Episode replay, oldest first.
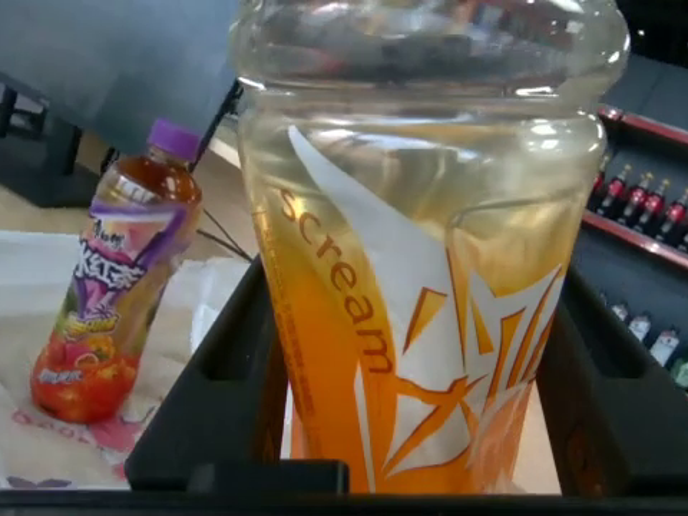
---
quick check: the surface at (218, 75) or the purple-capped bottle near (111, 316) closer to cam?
purple-capped bottle near (111, 316)
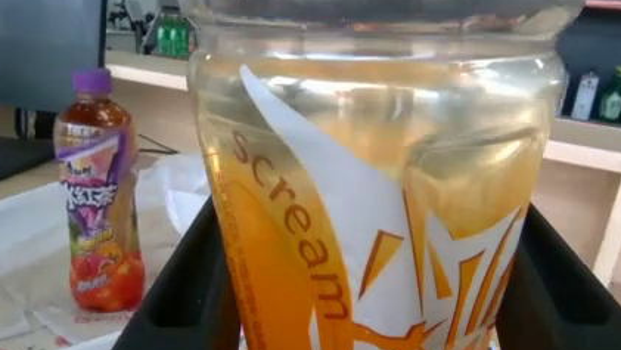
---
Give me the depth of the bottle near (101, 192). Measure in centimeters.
41.1
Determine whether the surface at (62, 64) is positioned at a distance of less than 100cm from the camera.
Yes
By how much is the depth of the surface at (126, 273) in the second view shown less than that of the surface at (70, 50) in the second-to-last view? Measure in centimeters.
28.6
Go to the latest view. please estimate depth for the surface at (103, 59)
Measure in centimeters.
73.3
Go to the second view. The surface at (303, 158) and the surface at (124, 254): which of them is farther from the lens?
surface at (124, 254)
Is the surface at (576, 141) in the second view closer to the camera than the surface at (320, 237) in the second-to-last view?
No
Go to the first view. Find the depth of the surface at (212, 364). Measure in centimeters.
8.3
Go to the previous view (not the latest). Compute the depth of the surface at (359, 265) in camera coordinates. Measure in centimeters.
7.2
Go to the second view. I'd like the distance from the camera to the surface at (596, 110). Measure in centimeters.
174.6
